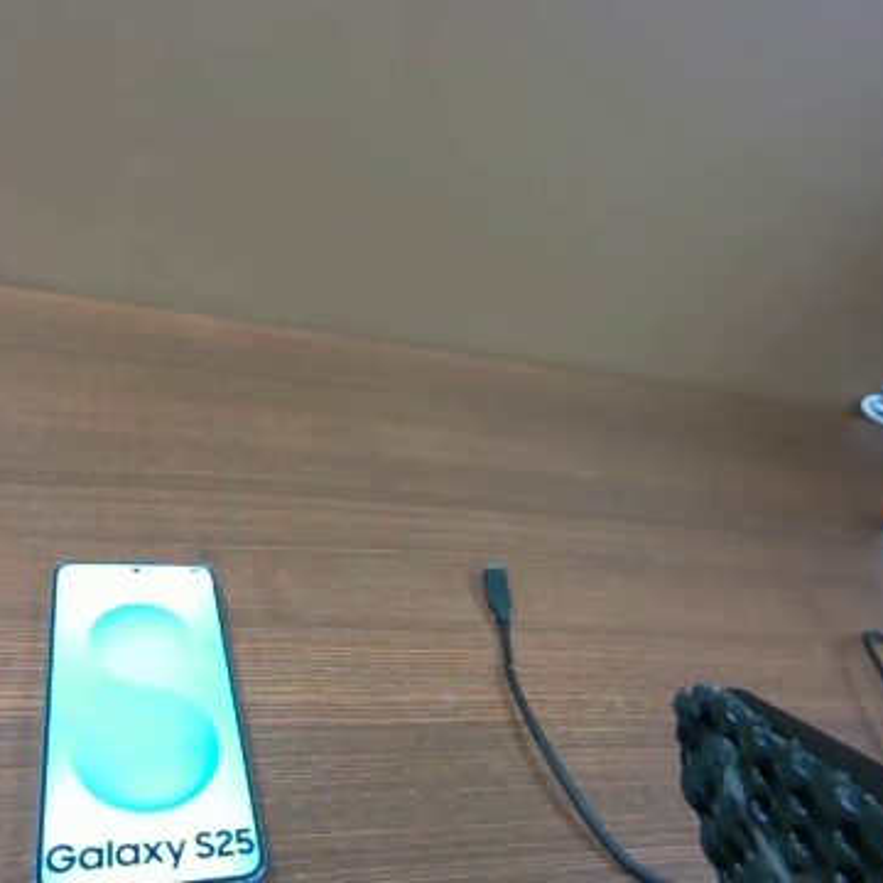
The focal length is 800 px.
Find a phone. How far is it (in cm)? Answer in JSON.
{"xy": [148, 783], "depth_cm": 26.2}
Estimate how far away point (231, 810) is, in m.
0.261
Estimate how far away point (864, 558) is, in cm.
55.2
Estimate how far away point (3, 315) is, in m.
0.534
